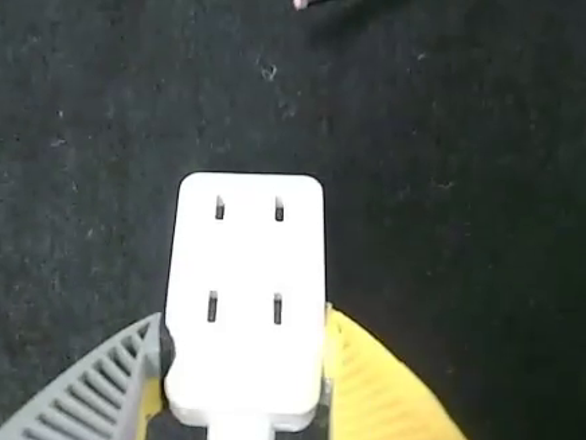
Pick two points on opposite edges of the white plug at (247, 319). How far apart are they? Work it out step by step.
Actual size ≈ 3.3 cm
Edge pixels: (165, 317), (322, 322)
Apparent size = √((322 − 165)² + (322 − 317)²) = 157 px
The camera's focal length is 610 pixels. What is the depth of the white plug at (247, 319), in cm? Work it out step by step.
Depth = focal length × actual size / apparent size = 610 × 3.3 / 157 = 12.8 cm
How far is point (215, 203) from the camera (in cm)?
14.9
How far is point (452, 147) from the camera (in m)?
0.202
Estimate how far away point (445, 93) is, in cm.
20.2
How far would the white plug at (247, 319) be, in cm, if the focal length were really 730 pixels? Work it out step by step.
Depth = focal length × actual size / apparent size = 730 × 3.3 / 157 = 15.3 cm
